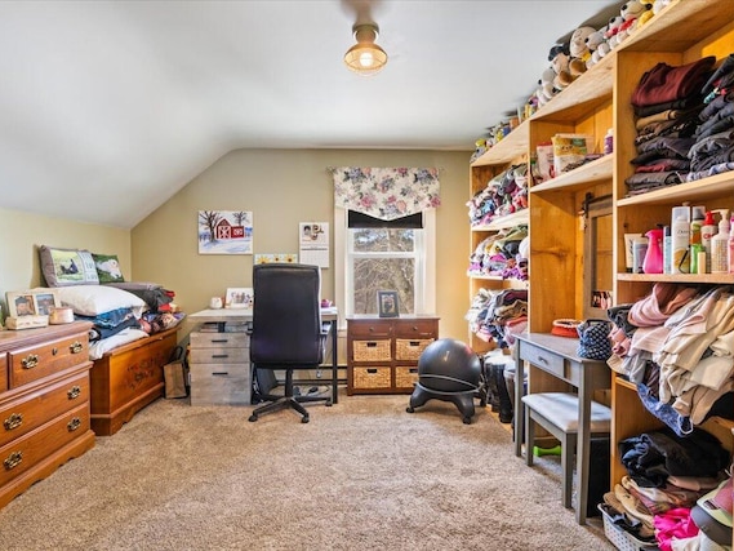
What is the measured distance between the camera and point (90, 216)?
350 centimetres

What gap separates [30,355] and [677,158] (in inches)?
121

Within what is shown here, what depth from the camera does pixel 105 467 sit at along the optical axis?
239cm

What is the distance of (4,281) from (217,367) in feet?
5.02

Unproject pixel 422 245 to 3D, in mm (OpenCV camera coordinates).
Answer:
(563, -303, 4380)

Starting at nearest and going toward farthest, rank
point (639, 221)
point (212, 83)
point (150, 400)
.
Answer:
point (639, 221)
point (212, 83)
point (150, 400)

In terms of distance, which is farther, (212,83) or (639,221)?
(212,83)

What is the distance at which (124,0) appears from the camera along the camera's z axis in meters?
1.78

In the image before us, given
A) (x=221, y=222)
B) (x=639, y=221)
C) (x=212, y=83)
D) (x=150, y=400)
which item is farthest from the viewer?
(x=221, y=222)

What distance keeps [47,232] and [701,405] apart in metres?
3.85

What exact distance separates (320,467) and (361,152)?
296cm

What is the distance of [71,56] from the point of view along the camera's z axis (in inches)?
78.2

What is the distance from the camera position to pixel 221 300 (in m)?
4.10

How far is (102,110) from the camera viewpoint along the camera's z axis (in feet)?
8.18

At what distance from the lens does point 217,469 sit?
238 centimetres

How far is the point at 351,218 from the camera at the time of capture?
430 centimetres

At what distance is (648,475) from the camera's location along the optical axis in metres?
1.67

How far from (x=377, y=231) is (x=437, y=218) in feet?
2.04

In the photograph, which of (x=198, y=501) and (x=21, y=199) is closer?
(x=198, y=501)

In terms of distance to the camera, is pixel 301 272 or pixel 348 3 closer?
pixel 348 3

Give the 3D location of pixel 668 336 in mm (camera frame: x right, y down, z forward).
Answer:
(986, 198, 1425)

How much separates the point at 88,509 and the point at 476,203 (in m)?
3.36

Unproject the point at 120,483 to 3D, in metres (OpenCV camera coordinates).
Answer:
(-1.29, 1.09, 2.21)
